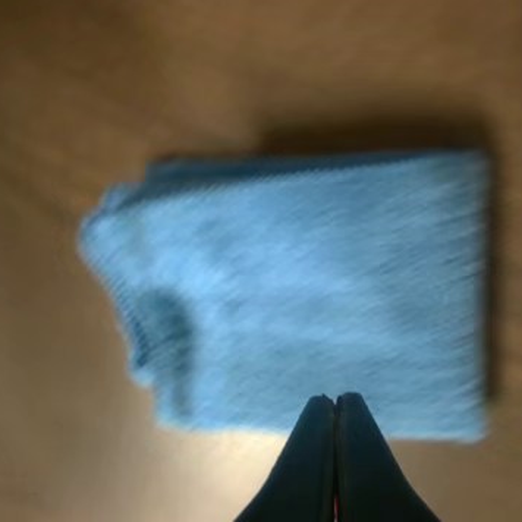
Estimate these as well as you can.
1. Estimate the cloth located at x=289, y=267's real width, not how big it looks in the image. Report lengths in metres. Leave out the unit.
0.157
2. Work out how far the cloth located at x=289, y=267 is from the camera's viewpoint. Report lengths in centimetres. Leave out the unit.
18.8
